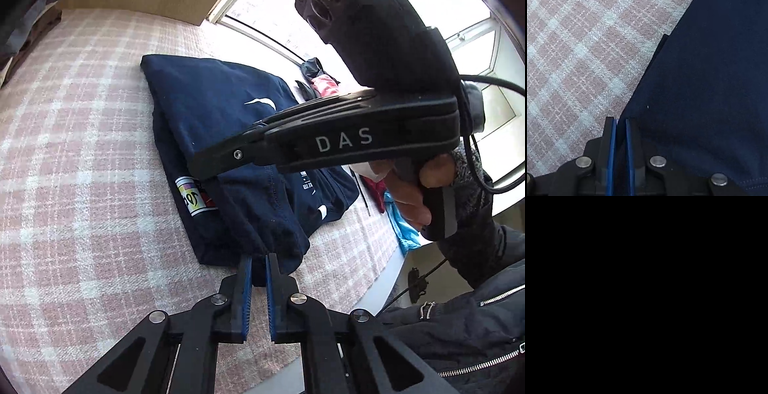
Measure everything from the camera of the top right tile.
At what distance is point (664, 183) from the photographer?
73 millimetres

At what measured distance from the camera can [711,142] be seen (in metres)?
0.123

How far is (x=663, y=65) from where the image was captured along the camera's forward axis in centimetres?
13.4

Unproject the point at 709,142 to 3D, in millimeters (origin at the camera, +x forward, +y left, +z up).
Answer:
(123, -40, -29)

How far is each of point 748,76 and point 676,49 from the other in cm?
5.3

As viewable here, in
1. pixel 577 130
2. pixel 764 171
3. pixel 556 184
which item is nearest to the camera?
pixel 556 184

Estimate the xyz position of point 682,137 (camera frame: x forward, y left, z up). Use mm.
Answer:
(126, -23, -25)

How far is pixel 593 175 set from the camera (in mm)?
76

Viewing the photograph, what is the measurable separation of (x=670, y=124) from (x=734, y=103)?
1.71 inches

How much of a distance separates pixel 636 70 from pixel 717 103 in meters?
0.063

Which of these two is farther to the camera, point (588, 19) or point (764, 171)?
point (588, 19)

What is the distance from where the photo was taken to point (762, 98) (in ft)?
0.386

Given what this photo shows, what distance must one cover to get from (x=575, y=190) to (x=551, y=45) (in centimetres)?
14.8

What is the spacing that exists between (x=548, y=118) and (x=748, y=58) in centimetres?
17.0

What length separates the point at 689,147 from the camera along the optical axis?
0.125 meters

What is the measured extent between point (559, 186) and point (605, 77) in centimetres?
10.3

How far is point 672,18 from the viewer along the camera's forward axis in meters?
0.143

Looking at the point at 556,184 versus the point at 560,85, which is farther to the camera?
the point at 560,85

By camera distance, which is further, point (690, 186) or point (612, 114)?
point (612, 114)

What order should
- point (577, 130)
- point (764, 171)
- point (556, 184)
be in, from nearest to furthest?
point (556, 184), point (764, 171), point (577, 130)

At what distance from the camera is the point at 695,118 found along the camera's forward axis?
125 millimetres

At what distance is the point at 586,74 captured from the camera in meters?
0.158

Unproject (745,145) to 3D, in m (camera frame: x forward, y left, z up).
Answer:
(0.119, -0.065, -0.033)
